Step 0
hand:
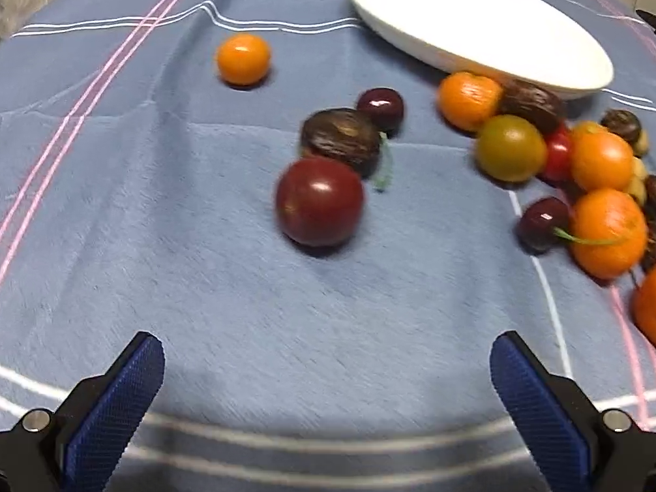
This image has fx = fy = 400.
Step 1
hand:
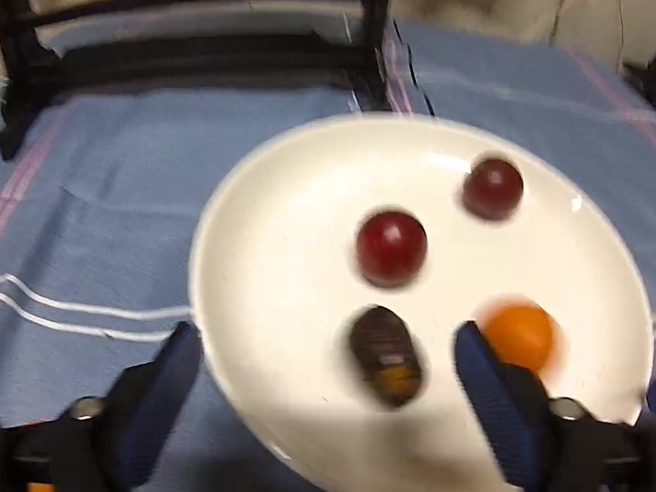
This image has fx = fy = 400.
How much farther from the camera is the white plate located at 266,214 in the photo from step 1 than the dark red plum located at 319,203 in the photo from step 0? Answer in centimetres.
7.1 centimeters
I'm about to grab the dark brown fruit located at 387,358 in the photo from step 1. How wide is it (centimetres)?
2.5 centimeters
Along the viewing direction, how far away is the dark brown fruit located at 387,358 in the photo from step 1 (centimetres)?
15.5 centimeters
